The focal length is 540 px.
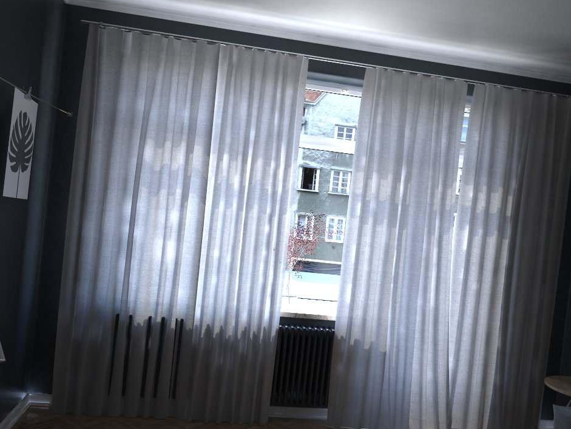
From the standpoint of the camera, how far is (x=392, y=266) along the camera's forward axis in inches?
163

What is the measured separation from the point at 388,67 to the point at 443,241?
1.45 m

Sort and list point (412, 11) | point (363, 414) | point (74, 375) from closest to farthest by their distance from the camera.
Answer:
point (412, 11) < point (74, 375) < point (363, 414)

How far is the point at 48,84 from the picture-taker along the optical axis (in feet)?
12.2

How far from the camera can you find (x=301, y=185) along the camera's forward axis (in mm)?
4452

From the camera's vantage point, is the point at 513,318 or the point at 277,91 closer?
the point at 277,91

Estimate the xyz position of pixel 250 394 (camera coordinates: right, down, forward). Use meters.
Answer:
(-0.26, 1.34, 4.00)

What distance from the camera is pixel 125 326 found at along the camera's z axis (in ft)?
12.7

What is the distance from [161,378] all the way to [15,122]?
2.04 meters

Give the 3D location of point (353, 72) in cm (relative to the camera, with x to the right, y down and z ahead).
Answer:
(54, -112, 429)

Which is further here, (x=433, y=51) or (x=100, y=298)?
(x=433, y=51)

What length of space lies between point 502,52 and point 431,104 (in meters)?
0.67

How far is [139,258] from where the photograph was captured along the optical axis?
154 inches

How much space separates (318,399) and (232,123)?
2209 mm

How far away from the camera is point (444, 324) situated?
165 inches

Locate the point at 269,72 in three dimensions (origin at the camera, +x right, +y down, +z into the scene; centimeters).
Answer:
(-12, -105, 401)

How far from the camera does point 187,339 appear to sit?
3921 millimetres

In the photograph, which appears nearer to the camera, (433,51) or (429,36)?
(429,36)

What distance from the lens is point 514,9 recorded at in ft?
11.0

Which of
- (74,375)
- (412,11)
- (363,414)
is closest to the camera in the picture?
(412,11)

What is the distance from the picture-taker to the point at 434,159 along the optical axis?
13.7ft

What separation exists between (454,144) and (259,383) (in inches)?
93.6

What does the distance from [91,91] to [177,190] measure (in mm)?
910
